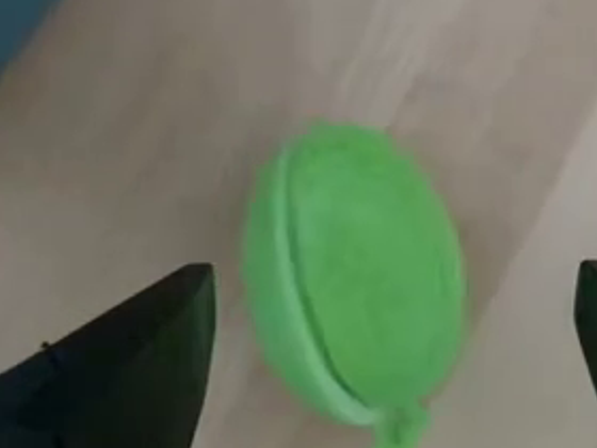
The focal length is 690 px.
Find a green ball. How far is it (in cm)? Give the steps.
Pixel: (355, 276)
Edges: (256, 188), (453, 365)
Apparent size = sqrt((453 - 256)^2 + (365 - 188)^2) = 265 px
Physical size ≈ 5.8 cm
Depth = focal length * physical size / apparent size = 690 * 5.8 / 265 = 15.1 cm
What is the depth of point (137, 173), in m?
0.176
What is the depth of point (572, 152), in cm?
18.3
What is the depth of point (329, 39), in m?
0.179
